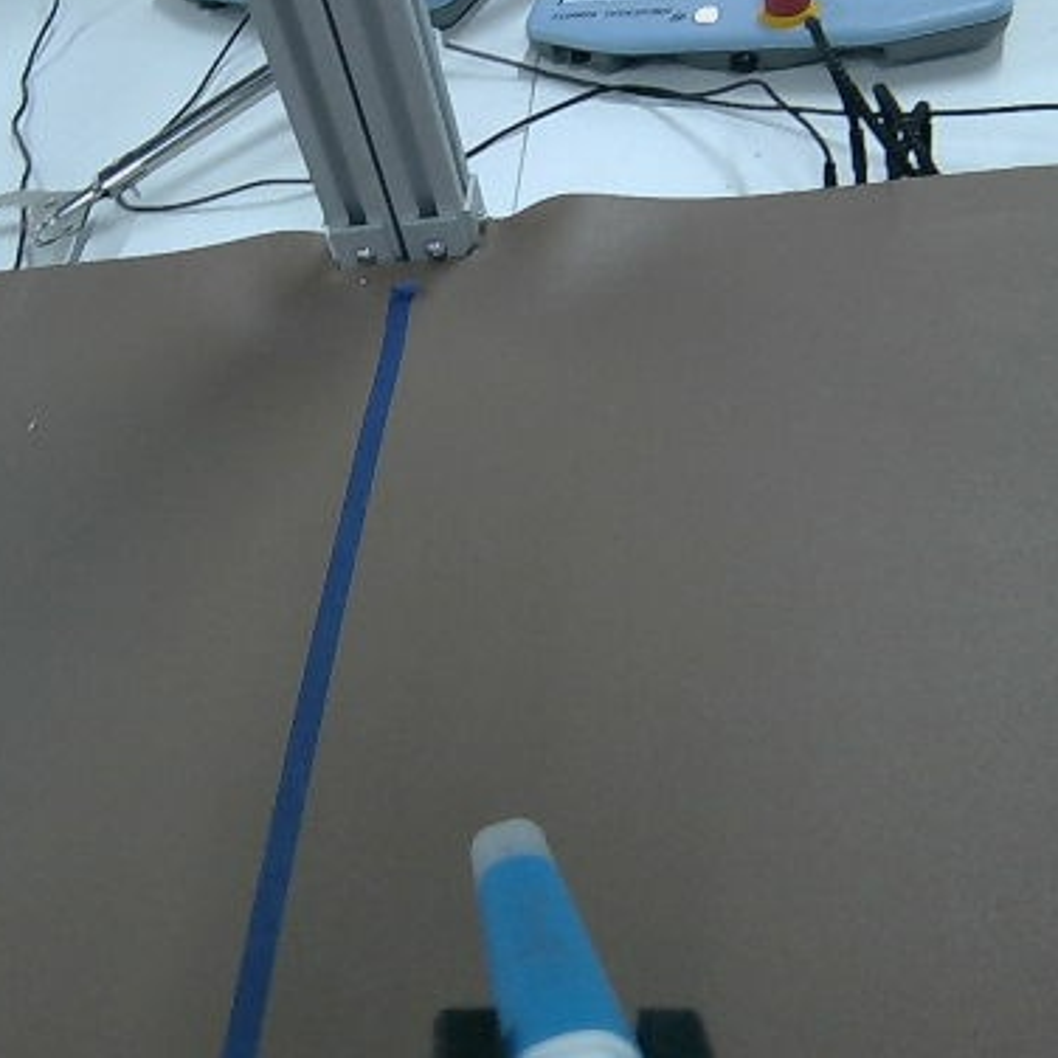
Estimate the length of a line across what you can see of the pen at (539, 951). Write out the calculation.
Physical size: about 1.5 cm
Endpoints: (488, 974), (586, 931)
Size in the image = sqrt((586 - 488)^2 + (974 - 931)^2) = 107 px
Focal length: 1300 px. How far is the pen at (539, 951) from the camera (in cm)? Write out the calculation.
Distance = focal length * physical size / size in the image = 1300 * 1.5 / 107 = 18.2 cm
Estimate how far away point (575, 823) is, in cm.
38.7
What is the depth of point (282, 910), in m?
0.389
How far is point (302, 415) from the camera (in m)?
0.536
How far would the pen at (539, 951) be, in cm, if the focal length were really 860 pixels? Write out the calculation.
Distance = focal length * physical size / size in the image = 860 * 1.5 / 107 = 12.1 cm
